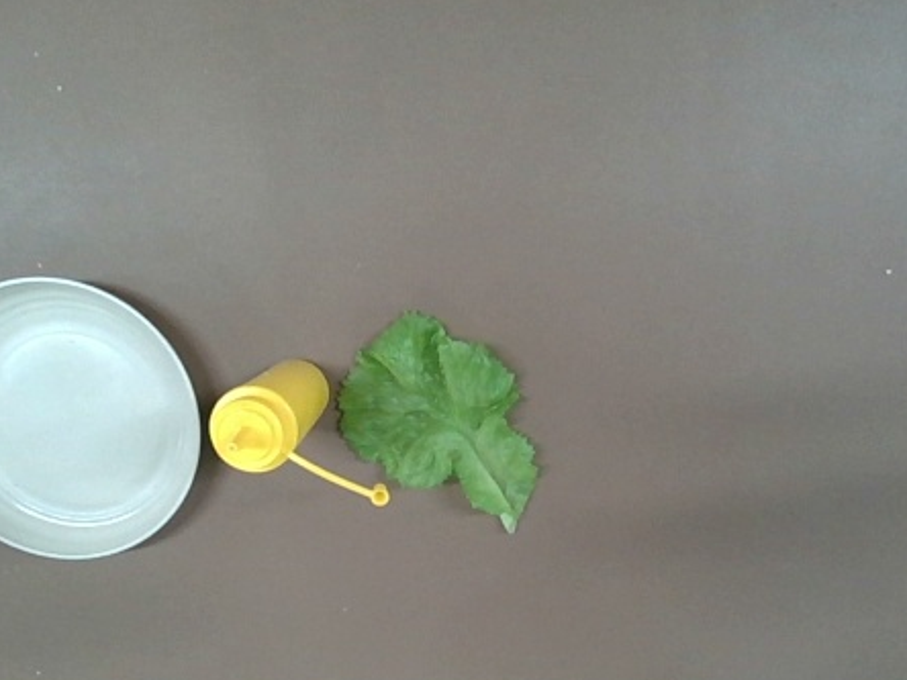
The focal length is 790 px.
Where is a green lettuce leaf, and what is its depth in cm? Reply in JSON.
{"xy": [425, 397], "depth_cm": 54.6}
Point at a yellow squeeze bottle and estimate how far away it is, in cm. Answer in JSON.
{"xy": [262, 419], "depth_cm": 41.1}
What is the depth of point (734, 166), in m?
0.52
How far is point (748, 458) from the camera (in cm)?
56.9
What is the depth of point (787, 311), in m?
0.54
